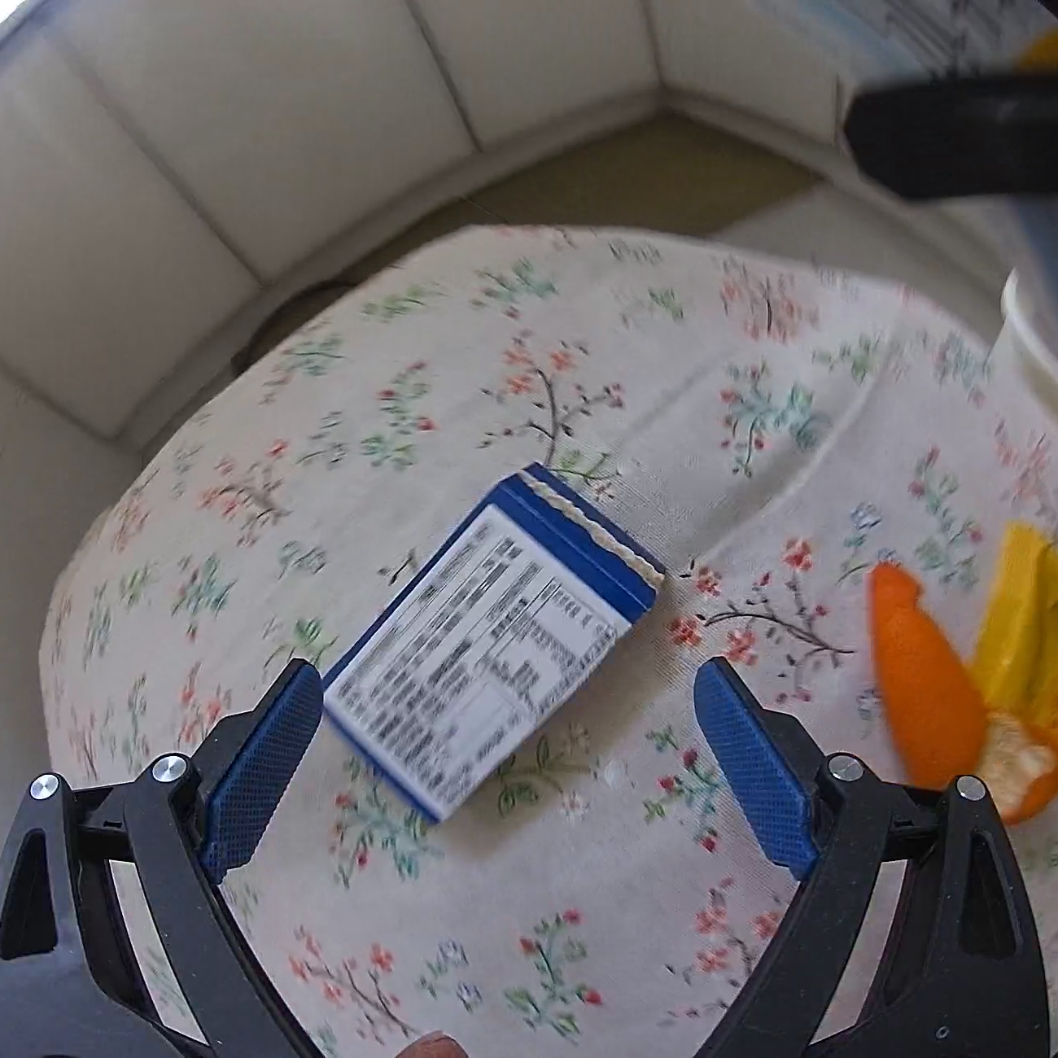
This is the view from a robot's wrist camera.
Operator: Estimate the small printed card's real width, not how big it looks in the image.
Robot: It's about 5.1 cm across.
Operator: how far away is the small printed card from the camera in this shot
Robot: It's roughly 12.4 cm from the lens.
